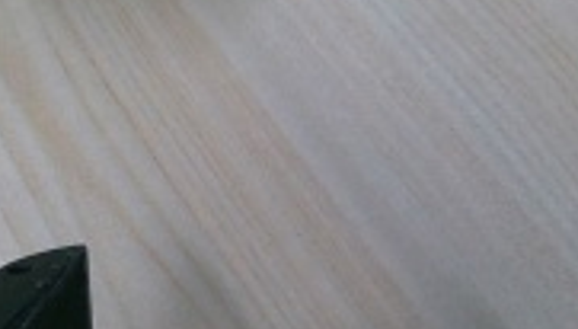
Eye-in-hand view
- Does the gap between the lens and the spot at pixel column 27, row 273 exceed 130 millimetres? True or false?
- false
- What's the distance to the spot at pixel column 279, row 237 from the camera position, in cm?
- 13.1 centimetres
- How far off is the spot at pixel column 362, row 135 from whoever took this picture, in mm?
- 138 millimetres
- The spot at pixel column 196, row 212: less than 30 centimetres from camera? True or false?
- true
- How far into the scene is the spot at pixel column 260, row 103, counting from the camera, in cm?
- 14.1 centimetres
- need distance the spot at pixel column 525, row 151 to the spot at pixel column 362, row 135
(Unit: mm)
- 31 millimetres
